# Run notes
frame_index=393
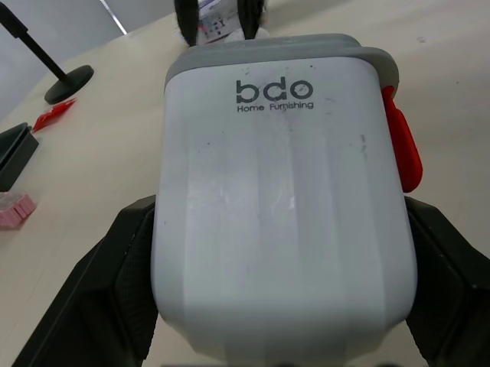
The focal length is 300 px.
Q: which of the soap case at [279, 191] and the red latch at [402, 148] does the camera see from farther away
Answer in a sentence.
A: Ranking the soap case at [279, 191] and the red latch at [402, 148] by depth, the farther comes out as the red latch.
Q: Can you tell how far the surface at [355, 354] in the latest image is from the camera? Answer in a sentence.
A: From where the picture was taken, the surface at [355, 354] in the latest image is about 2.6 in away.
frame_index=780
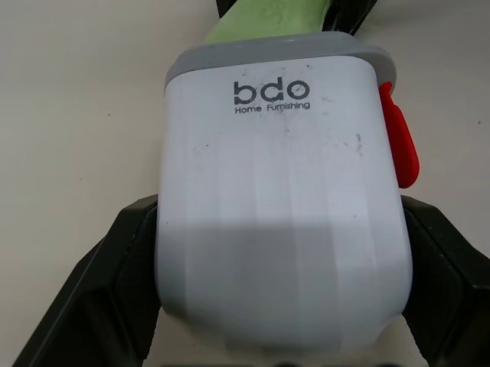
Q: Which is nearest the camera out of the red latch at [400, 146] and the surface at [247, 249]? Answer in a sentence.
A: Out of the red latch at [400, 146] and the surface at [247, 249], closest to the camera is the surface at [247, 249].
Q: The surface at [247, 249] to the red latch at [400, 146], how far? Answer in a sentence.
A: As the crow flies, the surface at [247, 249] to the red latch at [400, 146] is 2.2 in.
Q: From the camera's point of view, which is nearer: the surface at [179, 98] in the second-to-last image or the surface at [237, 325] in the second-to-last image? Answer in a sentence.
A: Depth-wise, of the surface at [179, 98] in the second-to-last image and the surface at [237, 325] in the second-to-last image, the nearer is the surface at [237, 325] in the second-to-last image.
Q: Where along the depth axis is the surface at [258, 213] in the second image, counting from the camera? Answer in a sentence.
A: Measured from the camera, the surface at [258, 213] in the second image is 2.6 in away.
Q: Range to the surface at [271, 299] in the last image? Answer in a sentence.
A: From the lens, the surface at [271, 299] in the last image is about 2.5 in away.
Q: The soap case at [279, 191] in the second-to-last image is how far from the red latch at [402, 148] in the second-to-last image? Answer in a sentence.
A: Measured in 3D, the distance from the red latch at [402, 148] in the second-to-last image to the soap case at [279, 191] in the second-to-last image is 1.8 in.
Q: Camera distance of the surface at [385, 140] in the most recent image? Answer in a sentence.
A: Relative to the camera, the surface at [385, 140] in the most recent image sits at a depth of 3.0 in.
